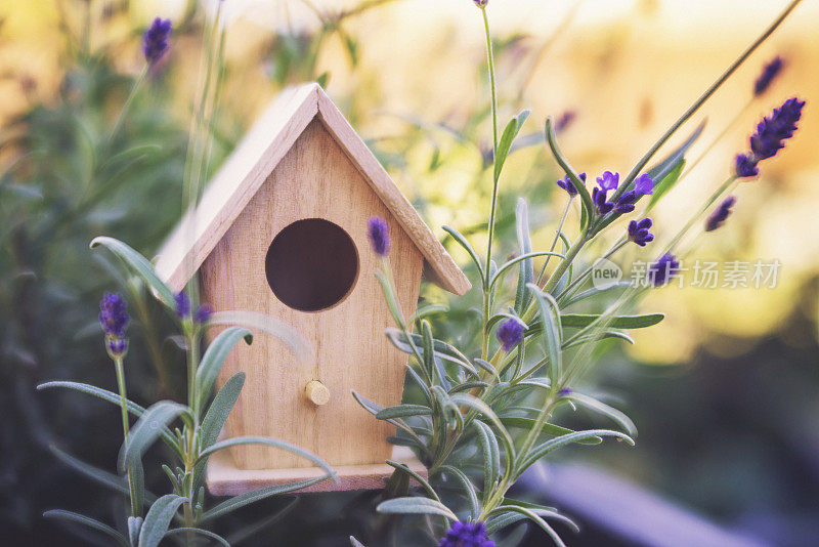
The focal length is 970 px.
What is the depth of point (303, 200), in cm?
25.6
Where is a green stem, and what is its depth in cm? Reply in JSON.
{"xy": [494, 140], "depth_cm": 23.4}
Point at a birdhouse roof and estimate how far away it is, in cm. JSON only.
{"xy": [264, 163], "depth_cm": 24.2}
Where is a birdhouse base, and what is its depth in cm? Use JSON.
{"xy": [270, 477], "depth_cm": 24.9}
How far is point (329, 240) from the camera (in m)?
0.32
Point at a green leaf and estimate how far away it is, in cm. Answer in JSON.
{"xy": [115, 402], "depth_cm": 22.6}
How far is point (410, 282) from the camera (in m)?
0.26
